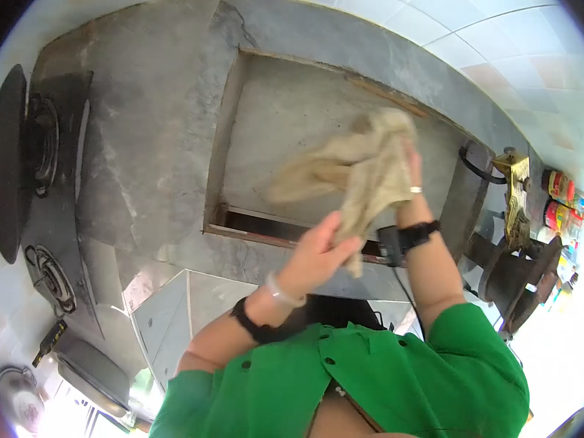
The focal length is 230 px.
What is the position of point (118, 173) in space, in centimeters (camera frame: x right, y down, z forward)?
(-37.7, -10.0, 37.2)

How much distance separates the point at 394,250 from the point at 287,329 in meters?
0.211

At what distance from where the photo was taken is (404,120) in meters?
0.354

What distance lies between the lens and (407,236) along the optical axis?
13.06 inches

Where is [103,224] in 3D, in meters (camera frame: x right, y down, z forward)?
(-0.464, 0.011, 0.409)

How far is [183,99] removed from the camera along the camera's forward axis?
0.340 meters

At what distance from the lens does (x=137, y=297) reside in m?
0.474

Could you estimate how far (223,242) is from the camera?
0.438m

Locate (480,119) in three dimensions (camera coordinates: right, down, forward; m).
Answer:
(0.468, -0.251, 0.369)

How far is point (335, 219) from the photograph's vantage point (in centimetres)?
28.4

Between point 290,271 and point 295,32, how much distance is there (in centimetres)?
40.8

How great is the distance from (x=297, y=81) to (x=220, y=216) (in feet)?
1.271

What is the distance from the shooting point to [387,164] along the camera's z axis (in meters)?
0.304

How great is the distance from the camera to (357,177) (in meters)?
0.332

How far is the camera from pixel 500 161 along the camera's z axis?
33.1 centimetres
